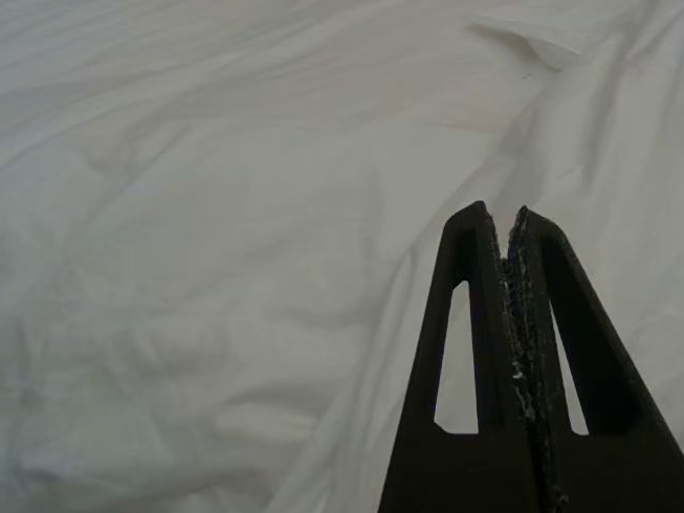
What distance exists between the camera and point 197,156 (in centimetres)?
48.4

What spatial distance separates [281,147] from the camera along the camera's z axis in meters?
0.475

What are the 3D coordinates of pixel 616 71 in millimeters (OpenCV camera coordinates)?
(174, -118, 408)

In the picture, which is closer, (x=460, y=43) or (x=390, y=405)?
(x=390, y=405)

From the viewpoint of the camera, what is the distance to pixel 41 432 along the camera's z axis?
1.447ft

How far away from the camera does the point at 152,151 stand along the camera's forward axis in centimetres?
50.0

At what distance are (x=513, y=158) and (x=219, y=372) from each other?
0.216 metres

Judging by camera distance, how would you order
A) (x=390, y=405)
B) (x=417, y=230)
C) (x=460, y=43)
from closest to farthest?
(x=390, y=405), (x=417, y=230), (x=460, y=43)

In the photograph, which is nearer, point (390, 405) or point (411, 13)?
point (390, 405)

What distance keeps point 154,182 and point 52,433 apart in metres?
0.169

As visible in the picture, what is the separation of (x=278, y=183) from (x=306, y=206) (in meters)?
0.028

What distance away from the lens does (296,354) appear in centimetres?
40.2

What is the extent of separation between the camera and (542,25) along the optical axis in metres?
0.587

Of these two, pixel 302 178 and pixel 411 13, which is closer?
pixel 302 178

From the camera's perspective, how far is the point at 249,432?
0.393m

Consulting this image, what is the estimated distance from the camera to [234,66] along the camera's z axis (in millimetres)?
615

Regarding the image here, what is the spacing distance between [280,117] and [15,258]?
0.196 m

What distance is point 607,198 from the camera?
0.346m

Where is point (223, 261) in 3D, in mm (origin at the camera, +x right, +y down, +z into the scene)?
(-71, 3, 438)

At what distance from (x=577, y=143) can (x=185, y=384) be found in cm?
26.7

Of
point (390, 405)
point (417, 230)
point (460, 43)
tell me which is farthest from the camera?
point (460, 43)

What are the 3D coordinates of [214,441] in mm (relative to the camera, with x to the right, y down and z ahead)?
(-70, 105, 399)

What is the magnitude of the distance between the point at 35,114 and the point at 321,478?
0.380m
